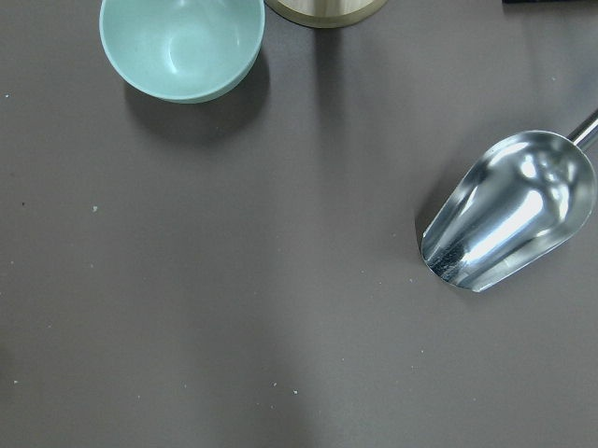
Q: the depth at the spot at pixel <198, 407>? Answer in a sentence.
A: The depth at the spot at pixel <198, 407> is 38.6 centimeters.
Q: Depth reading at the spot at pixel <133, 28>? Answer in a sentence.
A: Along the camera's viewing axis, the spot at pixel <133, 28> is 37.3 centimeters out.
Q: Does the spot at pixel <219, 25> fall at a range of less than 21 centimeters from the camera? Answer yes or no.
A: no
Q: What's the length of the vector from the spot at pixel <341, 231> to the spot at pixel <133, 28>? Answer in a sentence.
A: The actual distance between the spot at pixel <341, 231> and the spot at pixel <133, 28> is close to 25.4 centimeters.
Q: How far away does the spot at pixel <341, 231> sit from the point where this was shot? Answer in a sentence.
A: The depth at the spot at pixel <341, 231> is 39.1 centimeters.
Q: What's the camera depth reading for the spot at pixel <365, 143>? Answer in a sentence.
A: From where the picture was taken, the spot at pixel <365, 143> is about 39.6 centimeters away.
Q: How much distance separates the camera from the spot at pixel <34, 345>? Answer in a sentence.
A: The spot at pixel <34, 345> appears at a camera distance of 39.3 centimeters.
